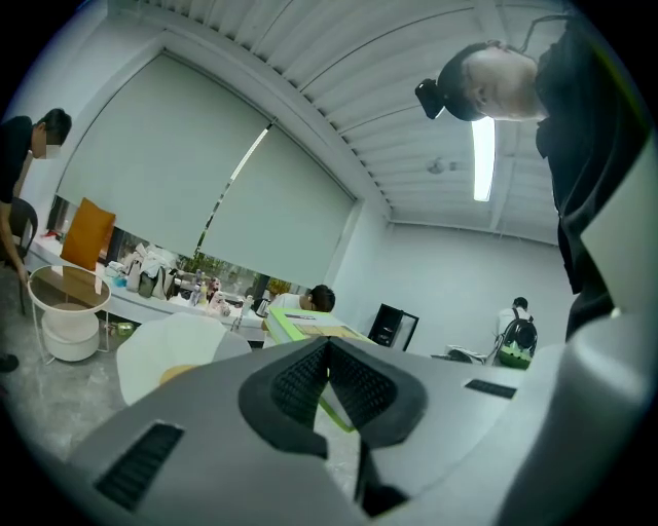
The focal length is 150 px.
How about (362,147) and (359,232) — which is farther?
(359,232)

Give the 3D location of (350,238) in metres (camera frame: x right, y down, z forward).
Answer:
(0.343, -0.382, 2.460)

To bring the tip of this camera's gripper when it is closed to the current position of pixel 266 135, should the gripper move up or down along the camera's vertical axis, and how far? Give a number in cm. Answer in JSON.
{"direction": "up", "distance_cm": 152.4}

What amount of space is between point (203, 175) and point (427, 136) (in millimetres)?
2399

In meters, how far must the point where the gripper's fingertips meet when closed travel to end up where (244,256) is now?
1.75

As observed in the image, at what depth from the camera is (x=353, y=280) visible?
2.71m

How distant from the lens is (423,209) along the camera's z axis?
8.515 feet

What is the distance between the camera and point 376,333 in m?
2.47

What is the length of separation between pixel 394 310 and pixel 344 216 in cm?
176.8

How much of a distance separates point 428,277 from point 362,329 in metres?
1.55

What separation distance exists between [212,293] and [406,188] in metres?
3.09

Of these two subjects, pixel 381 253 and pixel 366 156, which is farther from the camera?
pixel 381 253

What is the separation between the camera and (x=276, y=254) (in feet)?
6.04

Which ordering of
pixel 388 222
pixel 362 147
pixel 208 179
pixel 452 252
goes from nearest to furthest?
pixel 208 179, pixel 362 147, pixel 452 252, pixel 388 222

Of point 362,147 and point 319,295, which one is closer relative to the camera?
point 319,295

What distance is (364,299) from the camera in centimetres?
301.7

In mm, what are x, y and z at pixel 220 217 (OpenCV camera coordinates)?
(-1081, -454, 1338)

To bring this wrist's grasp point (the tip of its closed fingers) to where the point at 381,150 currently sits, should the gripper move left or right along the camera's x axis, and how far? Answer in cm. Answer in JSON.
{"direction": "right", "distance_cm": 71.4}

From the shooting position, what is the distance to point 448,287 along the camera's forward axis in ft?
7.21

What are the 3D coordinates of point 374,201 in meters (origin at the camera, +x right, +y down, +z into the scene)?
(0.823, -1.089, 2.615)

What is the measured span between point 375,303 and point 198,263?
289.1 cm

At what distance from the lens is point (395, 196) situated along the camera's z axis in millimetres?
2626

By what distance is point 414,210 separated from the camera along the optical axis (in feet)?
9.00

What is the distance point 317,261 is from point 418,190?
202.8cm

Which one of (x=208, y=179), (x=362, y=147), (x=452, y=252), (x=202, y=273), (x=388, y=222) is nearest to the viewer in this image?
(x=208, y=179)

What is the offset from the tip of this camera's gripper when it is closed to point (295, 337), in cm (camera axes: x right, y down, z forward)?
(-5.4, 5.2, 9.3)

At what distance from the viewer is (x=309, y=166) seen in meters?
1.90
